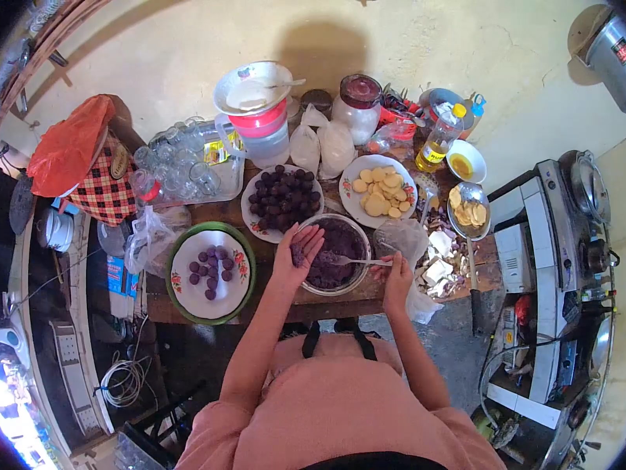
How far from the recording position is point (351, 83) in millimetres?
497

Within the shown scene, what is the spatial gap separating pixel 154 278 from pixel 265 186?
430mm

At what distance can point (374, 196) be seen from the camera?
601 mm

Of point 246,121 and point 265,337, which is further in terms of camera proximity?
point 246,121

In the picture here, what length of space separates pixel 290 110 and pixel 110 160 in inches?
22.25

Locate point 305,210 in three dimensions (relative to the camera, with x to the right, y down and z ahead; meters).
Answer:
(-0.017, -0.060, 0.585)

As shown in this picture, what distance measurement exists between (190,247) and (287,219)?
0.860ft

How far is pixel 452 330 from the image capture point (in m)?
1.278

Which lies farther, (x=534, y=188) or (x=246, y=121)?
(x=534, y=188)

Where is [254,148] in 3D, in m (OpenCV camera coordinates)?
(-0.146, -0.214, 0.562)

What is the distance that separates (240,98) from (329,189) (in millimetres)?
334

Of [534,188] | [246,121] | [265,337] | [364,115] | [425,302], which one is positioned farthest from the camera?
[534,188]

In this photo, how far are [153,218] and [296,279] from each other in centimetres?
36.9

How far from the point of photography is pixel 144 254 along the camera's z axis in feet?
1.773

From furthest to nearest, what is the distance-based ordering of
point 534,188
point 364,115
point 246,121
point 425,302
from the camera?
point 534,188 → point 364,115 → point 425,302 → point 246,121

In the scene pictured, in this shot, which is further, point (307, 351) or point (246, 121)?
point (246, 121)

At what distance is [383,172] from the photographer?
0.603m

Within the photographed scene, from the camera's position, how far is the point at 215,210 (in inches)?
25.80

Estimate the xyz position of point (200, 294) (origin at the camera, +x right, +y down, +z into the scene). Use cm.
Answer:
(-27.6, 14.4, 53.2)

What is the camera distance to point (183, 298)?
20.09 inches

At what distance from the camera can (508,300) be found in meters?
1.297

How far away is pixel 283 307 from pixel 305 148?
0.382 m

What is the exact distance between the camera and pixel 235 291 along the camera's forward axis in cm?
53.2
